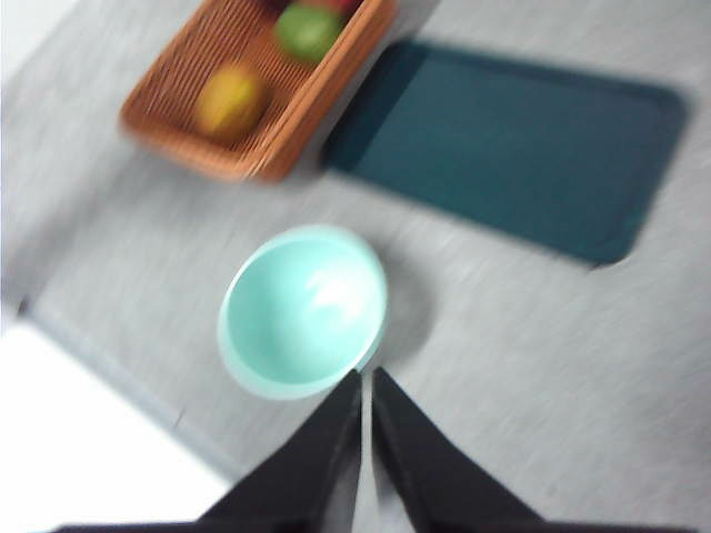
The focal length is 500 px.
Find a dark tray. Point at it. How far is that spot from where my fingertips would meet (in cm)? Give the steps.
Where the fingertips would meet: at (368, 385), depth: about 12.3 cm
Dark tray: at (511, 146), depth: about 40.4 cm
Ahead = object depth - fingertip depth = 40.4 - 12.3 = 28.1 cm
Right of the fingertips: about 11.7 cm
Down from the fingertips: about -12.5 cm
Straight-line distance = sqrt(ahead^2 + right^2 + down^2) = sqrt(28.1^2 + 11.7^2 + (-12.5)^2) = 32.9 cm
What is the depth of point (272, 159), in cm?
40.9
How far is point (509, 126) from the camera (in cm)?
41.3
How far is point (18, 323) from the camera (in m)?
0.49
